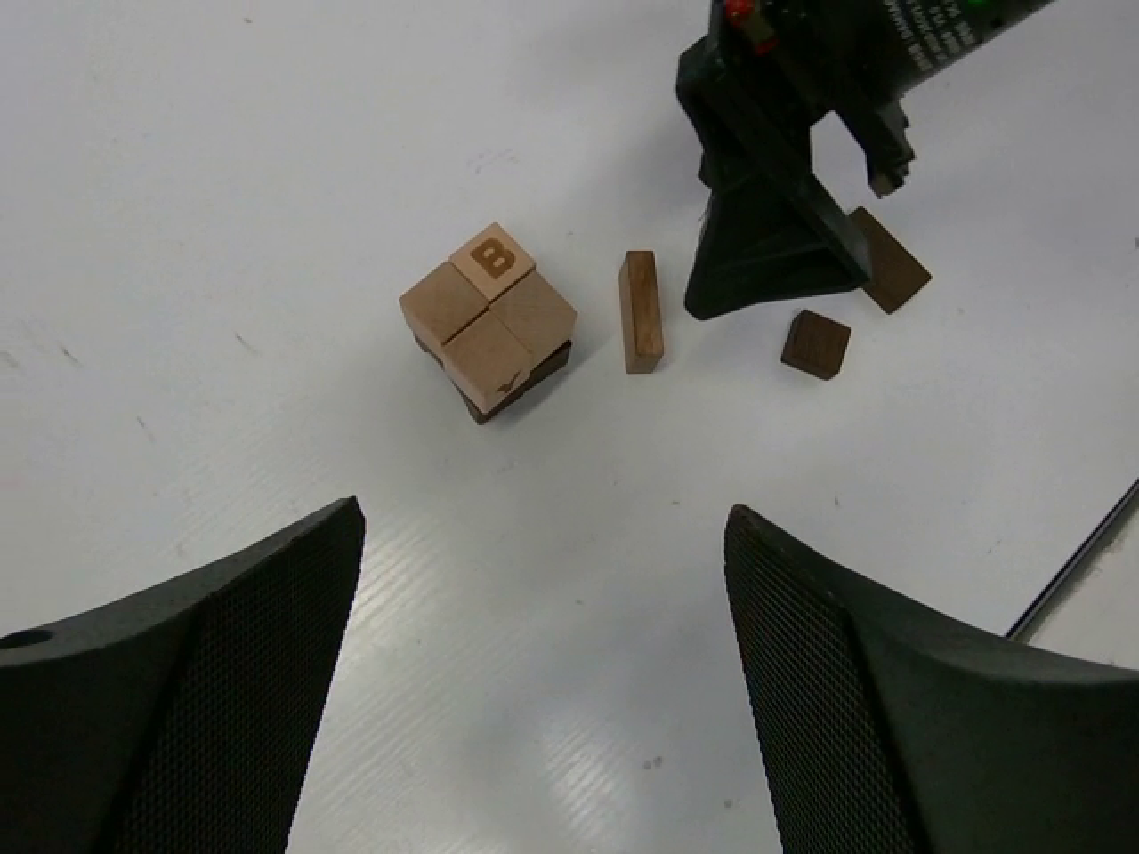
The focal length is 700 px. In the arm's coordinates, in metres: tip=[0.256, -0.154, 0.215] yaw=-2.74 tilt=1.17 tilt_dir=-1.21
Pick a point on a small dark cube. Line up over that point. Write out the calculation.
Small dark cube: pixel (815, 338)
Spot straight below the gripper: (524, 582)
Error right in the image ≈ 0.156 m
Error up in the image ≈ 0.132 m
Image right, in the arm's axes = (cos(yaw), sin(yaw)) = (cos(-2.74), sin(-2.74)) = (-0.920, -0.391)
Image up, in the arm's axes = (-sin(yaw), cos(yaw)) = (0.391, -0.920)
Move = error right * image right + error up * image up = 0.156 * (-0.920, -0.391) + 0.132 * (0.391, -0.920) = (-0.092, -0.182) m
Goal = tip + move = (0.256, -0.154) + (-0.092, -0.182) = (0.164, -0.336) m
Distance to move = sqrt((-0.092)^2 + (-0.182)^2) = 0.204 m
Already lined up (within 0.02 m)? 0.204 >= 0.02, so no
